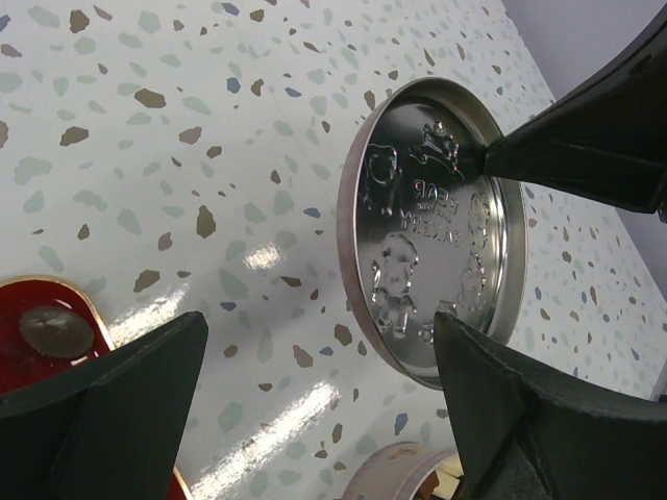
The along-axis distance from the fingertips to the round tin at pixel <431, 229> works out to 5.5 centimetres.
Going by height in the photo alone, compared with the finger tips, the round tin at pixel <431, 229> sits higher.
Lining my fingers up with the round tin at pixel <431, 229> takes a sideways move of 5.2 centimetres to the right.
